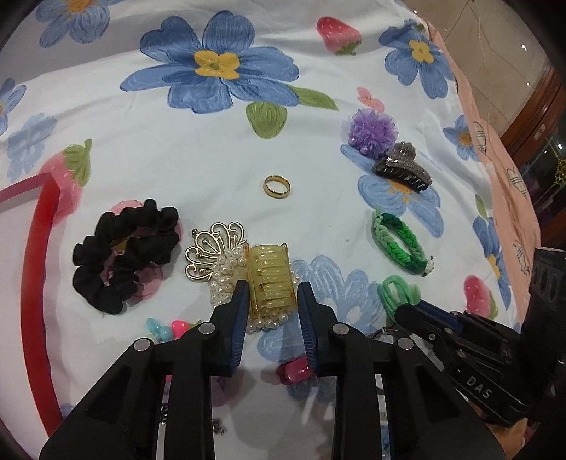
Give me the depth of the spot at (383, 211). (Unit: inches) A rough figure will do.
It's 8 inches away.
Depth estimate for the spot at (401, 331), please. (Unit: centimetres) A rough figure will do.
I'd estimate 14 centimetres.
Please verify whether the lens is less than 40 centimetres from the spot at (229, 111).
Yep.
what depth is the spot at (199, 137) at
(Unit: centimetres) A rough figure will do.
It's roughly 19 centimetres from the lens.
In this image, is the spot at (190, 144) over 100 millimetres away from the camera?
Yep.
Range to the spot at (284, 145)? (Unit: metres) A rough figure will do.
Estimated at 0.22 metres.
